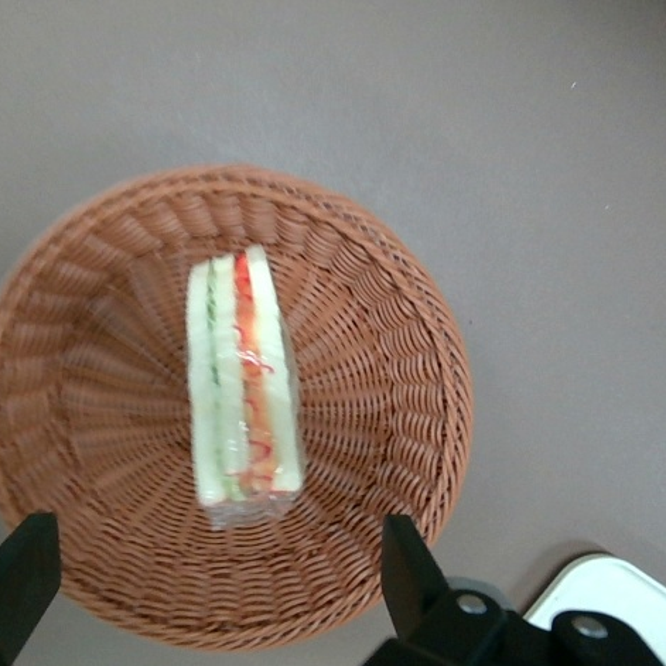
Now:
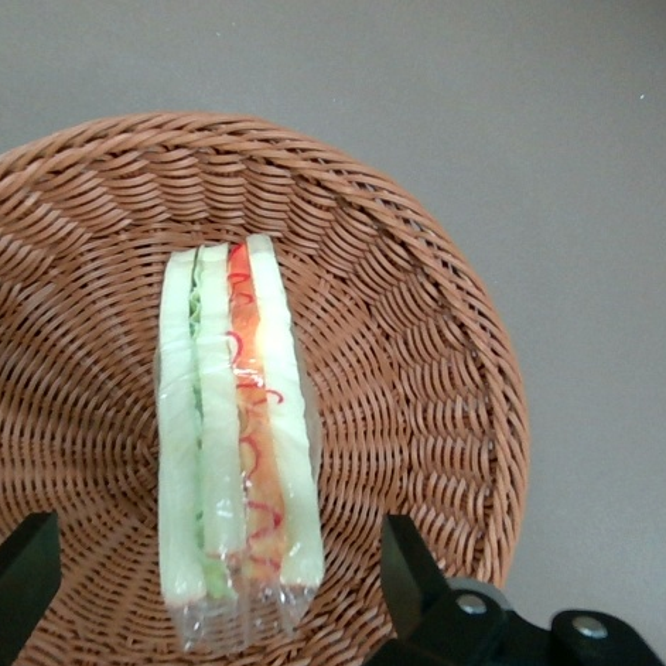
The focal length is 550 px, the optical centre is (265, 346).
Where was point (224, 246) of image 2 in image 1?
[230, 257]
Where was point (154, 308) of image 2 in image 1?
[184, 308]
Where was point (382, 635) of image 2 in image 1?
[375, 534]
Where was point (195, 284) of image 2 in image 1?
[210, 290]
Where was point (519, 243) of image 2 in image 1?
[473, 223]
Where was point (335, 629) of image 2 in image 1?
[344, 532]
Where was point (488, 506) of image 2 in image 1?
[444, 435]
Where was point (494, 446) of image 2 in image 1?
[444, 390]
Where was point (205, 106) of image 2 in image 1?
[208, 144]
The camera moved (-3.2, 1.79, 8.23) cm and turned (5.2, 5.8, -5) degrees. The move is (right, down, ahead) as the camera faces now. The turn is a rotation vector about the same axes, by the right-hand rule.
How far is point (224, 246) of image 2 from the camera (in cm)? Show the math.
Same point in image 1: (230, 257)
Lens distortion: small
Without the rotation = (230, 257) rotated by (-5.2, -5.8, 5) degrees = (180, 302)
Parallax in y = 302 - 246 = 56 px
Pixels from centre = 302 - 346 = -44 px
Depth = (focal length · move down - pixels from centre · move ahead) / parallax = (550 · 1.79 - (-44) · 8.23) / 56 = (984.5 - (-362.12)) / 56 = 1346.62 / 56 = 24.0 cm
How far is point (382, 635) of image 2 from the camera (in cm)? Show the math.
Same point in image 1: (375, 534)
Lens distortion: small
Without the rotation = (375, 534) rotated by (-5.2, -5.8, 5) degrees = (302, 595)
Parallax in x = 302 - 382 = -80 px
Pixels from centre = 302 - 265 = 37 px
Depth = (focal length · move right - pixels from centre · move ahead) / parallax = (550 · (-3.2) - 37 · 8.23) / (-80) = (-1760 - 304.51) / (-80) = -2064.51 / (-80) = 25.8 cm
